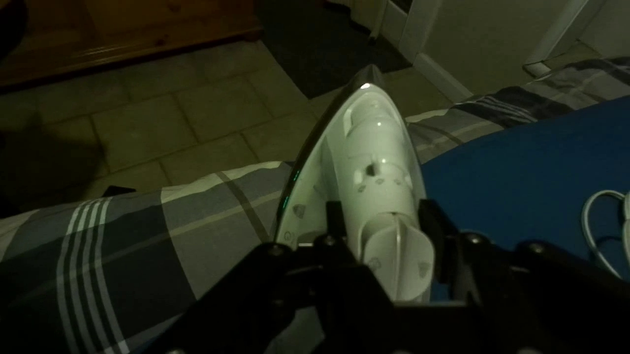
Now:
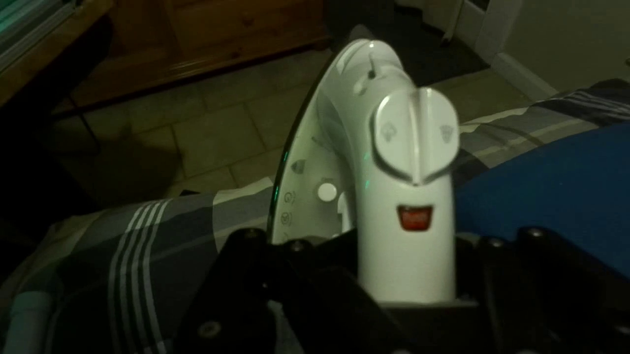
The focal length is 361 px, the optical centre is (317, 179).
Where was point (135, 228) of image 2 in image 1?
[77, 230]
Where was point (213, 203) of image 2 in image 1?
[162, 201]
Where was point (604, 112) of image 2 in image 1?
[507, 115]
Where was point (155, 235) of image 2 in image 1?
[102, 236]
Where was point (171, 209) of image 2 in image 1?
[115, 209]
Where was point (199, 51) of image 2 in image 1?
[120, 35]
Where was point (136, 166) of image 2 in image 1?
[49, 161]
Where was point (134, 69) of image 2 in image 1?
[41, 51]
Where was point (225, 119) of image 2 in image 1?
[152, 110]
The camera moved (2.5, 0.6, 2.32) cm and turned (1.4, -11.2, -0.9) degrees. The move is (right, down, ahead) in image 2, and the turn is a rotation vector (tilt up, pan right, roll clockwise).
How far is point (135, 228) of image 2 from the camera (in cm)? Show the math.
In image 1: (77, 230)
Lens distortion: small
Without the rotation = (77, 230) rotated by (-1.4, 11.2, 0.9) degrees = (167, 231)
Disparity in x = 167 - 135 = 32 px
Pixels from centre = 167 - 317 = -150 px
Depth = (focal length * move right - pixels from centre * move ahead) / disparity = (361 * 2.5 - (-150) * 2.32) / 32 = (902.5 - (-348)) / 32 = 1250.5 / 32 = 39.1 cm
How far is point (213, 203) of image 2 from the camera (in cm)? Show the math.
In image 1: (162, 201)
Lens distortion: small
Without the rotation = (162, 201) rotated by (-1.4, 11.2, 0.9) degrees = (239, 207)
Disparity in x = 239 - 213 = 26 px
Pixels from centre = 239 - 317 = -78 px
Depth = (focal length * move right - pixels from centre * move ahead) / disparity = (361 * 2.5 - (-78) * 2.32) / 26 = (902.5 - (-180.96)) / 26 = 1083.46 / 26 = 41.7 cm
